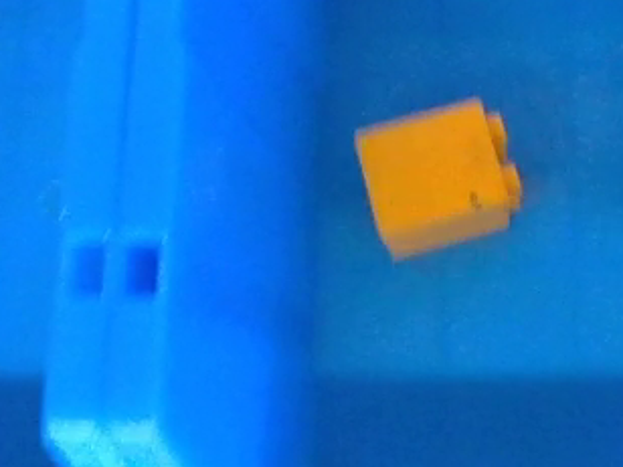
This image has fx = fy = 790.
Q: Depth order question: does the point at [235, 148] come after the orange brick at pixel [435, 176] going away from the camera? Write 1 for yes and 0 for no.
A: 0
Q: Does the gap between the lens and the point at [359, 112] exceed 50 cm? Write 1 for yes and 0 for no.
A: 0
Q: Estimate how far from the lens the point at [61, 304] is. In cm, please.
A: It's 15.7 cm away.
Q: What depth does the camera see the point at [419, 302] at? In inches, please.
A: About 9.9 in from the camera.
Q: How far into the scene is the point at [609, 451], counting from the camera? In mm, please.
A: Estimated at 226 mm.
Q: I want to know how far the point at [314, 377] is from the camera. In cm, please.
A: Maybe 25.1 cm.
